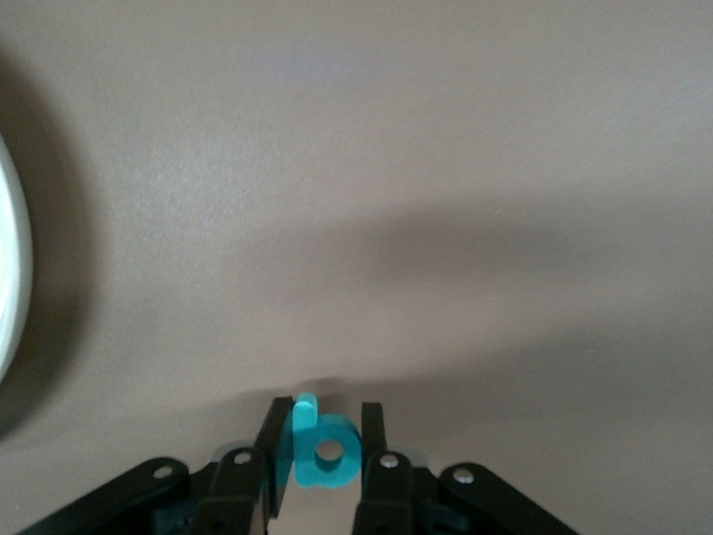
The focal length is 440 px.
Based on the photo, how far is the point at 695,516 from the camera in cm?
17.8

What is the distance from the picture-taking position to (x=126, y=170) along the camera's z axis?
0.168m

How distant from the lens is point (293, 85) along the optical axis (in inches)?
6.38

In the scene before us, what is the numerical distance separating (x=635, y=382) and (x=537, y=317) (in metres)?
0.048

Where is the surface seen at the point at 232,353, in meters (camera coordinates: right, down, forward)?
(-0.050, 0.035, 0.175)

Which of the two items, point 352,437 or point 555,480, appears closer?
point 352,437

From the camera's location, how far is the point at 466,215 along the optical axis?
16.6 cm

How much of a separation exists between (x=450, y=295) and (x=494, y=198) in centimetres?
4.0

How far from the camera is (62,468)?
0.184 meters

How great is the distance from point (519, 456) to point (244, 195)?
152mm

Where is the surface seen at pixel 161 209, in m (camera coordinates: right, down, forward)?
(-0.076, -0.023, 0.169)

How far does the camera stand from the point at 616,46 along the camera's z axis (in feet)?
0.515

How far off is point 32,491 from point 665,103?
0.297 metres

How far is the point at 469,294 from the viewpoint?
16.9cm

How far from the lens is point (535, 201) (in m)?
0.164

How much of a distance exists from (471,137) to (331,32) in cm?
6.4

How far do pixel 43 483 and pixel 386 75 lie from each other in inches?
8.63

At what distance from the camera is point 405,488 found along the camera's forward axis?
0.347 feet

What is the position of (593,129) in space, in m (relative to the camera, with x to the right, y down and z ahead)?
(0.088, -0.051, 0.160)
